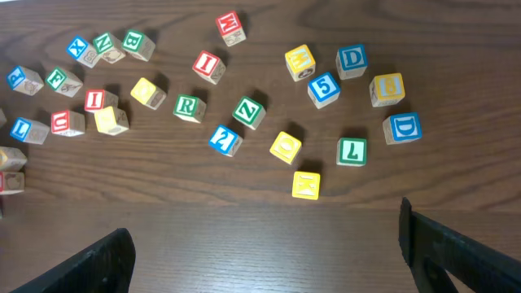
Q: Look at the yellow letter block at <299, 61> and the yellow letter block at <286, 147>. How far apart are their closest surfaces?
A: 7.5 cm
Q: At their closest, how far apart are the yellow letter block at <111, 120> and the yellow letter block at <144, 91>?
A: 3.0 cm
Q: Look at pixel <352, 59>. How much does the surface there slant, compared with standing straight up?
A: 89°
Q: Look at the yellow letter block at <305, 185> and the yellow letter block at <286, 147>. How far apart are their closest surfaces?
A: 1.2 cm
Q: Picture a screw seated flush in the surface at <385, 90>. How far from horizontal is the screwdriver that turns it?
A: 86°
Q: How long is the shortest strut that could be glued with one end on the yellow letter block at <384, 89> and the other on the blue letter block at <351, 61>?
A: 1.6 cm
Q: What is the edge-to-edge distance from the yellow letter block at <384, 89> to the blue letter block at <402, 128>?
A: 1.6 cm
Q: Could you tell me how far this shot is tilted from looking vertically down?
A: 12°
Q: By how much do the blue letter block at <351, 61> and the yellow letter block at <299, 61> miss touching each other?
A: 2.8 cm
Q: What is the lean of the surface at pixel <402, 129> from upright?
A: 89°
